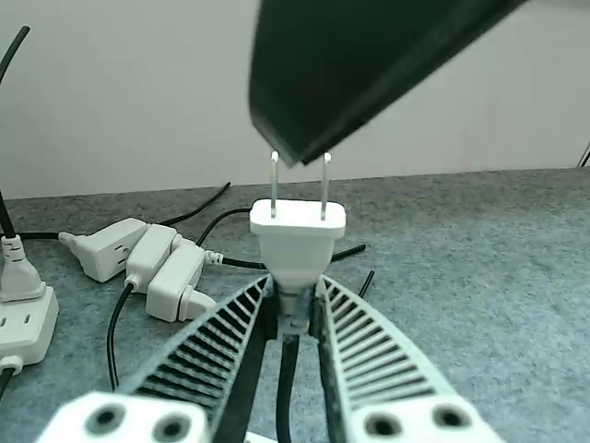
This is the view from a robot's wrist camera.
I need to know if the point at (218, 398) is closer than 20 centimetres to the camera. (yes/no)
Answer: yes
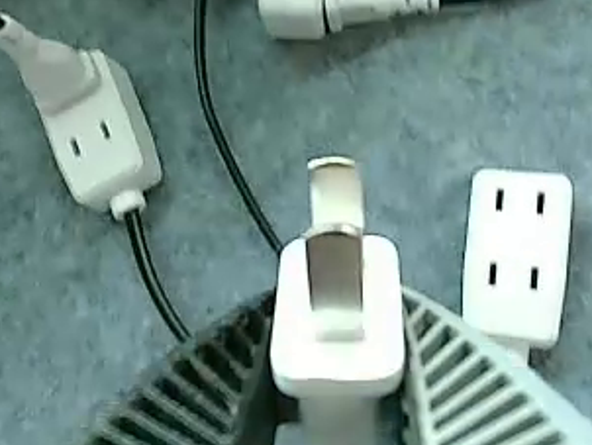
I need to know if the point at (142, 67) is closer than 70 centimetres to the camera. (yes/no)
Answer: yes
